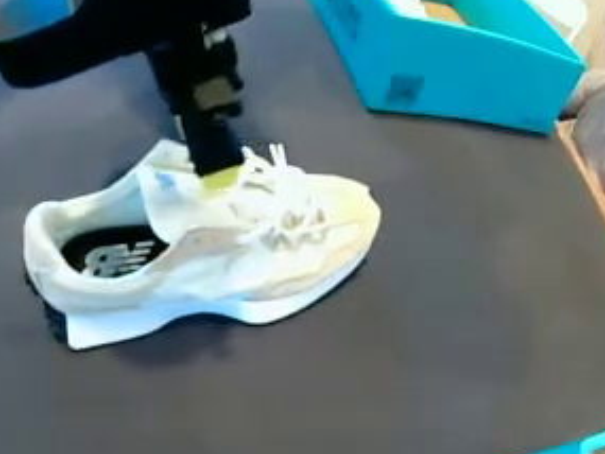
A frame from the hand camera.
(1) Work out which of the point at (26, 134) and the point at (368, 418) is closer to the camera.
Solution: point at (368, 418)
(2) Which sits closer to the camera, the point at (468, 7) or the point at (90, 162), in this frame?
Solution: point at (90, 162)
(3) What distance separates the point at (389, 32) from the point at (368, 418)? Answer in millimetres. Just the number.
Solution: 383
